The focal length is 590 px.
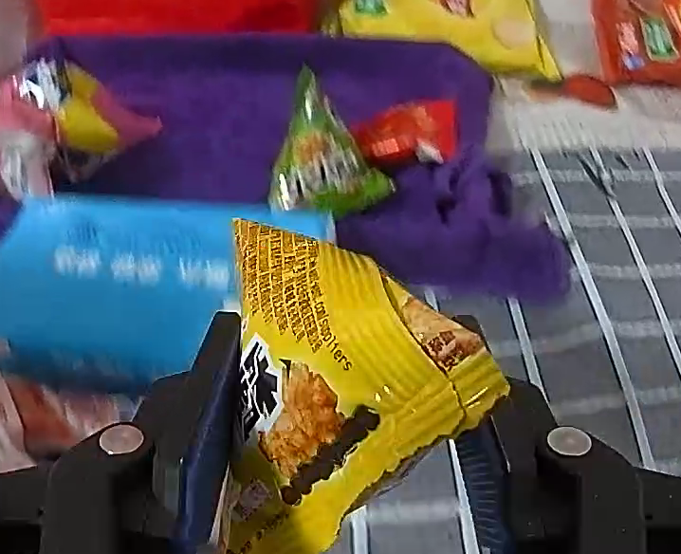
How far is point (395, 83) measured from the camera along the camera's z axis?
0.41 meters

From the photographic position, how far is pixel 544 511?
2.84 inches

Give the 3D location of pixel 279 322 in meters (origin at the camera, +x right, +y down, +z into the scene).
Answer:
(-0.010, 0.008, 0.098)

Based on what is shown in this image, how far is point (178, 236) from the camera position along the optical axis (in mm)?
241

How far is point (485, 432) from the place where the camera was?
84 mm

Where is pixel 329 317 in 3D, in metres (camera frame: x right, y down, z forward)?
(-0.002, 0.006, 0.093)

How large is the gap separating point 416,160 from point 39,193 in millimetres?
212

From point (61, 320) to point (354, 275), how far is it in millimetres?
164

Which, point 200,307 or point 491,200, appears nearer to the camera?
point 200,307

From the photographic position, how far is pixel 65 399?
0.709 ft

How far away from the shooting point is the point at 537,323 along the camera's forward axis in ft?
0.93

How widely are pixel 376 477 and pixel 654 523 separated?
4.0cm

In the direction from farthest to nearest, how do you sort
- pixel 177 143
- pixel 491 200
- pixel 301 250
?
pixel 177 143 > pixel 491 200 > pixel 301 250

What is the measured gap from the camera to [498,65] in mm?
423

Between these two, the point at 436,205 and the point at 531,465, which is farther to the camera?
the point at 436,205

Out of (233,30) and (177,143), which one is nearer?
(177,143)

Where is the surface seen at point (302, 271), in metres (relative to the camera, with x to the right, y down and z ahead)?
(-0.007, -0.001, 0.104)

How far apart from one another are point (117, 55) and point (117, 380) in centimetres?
31.3

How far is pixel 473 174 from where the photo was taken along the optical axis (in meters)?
0.30

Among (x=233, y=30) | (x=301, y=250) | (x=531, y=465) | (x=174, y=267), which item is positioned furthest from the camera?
(x=233, y=30)

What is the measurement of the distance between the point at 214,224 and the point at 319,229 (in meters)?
0.04

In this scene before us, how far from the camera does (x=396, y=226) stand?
277mm
